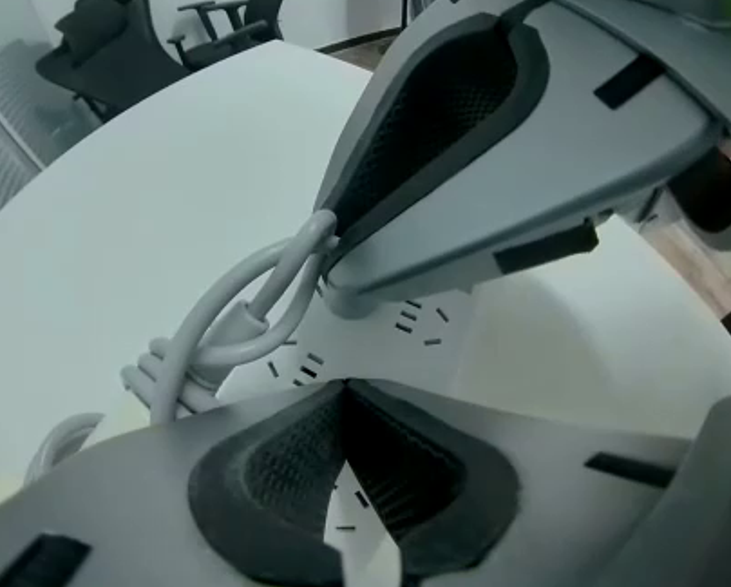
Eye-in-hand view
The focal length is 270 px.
Input: The point at [583, 279] or the point at [96, 149]: which one is farther away from the camera? Answer in a sentence.
Output: The point at [96, 149] is deeper.
Input: What depth does the camera see the point at [326, 19] at? Roughly is fine. Tell me briefly.
Output: Roughly 1521 mm.
Input: Is the point at [107, 207] or is the point at [256, 40] the farther one from the camera? Answer in a sentence.
Output: The point at [256, 40] is the more distant one.
Input: What's the distance to the point at [308, 158] from the camera position? Roughly is fine. Tell me briefly.
Output: 213 mm.
